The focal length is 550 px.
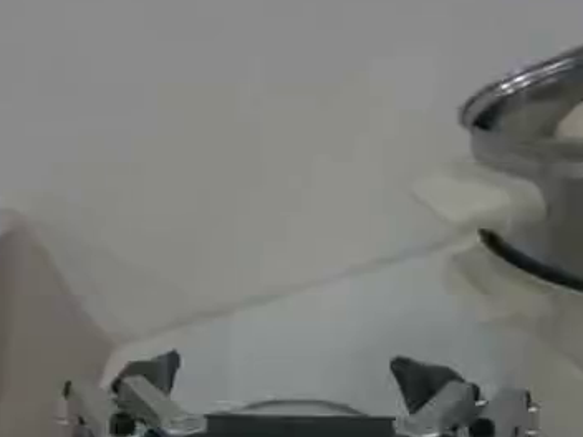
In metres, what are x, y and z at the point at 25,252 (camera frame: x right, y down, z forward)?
(-0.332, 0.042, 0.661)

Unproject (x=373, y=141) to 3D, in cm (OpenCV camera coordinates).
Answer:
(9.4, -8.9, 64.4)

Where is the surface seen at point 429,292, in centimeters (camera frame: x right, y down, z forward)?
(14.8, 8.0, 59.7)

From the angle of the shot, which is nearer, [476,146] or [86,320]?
[476,146]

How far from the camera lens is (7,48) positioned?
0.584m

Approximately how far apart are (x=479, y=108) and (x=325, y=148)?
0.279 meters

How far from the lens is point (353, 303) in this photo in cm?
62.3

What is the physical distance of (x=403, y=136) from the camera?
2.113ft

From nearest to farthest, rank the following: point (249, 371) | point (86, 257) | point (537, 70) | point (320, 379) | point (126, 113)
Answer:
1. point (537, 70)
2. point (320, 379)
3. point (249, 371)
4. point (126, 113)
5. point (86, 257)

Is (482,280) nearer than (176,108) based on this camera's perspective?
Yes

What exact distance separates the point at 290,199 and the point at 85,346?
33.8 cm

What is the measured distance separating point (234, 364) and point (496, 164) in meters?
0.381

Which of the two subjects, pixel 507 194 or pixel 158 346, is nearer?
pixel 507 194

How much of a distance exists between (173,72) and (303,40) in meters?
0.148

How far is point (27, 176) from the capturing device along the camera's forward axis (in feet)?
2.067

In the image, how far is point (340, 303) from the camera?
63.2 cm

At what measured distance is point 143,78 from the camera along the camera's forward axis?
604mm

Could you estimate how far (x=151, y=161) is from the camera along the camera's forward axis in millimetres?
634

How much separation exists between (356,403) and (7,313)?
478 millimetres

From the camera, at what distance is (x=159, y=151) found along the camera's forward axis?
0.631 meters

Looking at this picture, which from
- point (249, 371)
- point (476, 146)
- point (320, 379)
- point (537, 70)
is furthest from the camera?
point (249, 371)

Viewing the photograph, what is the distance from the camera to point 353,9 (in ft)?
1.957

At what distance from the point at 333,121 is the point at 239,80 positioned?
0.117 m
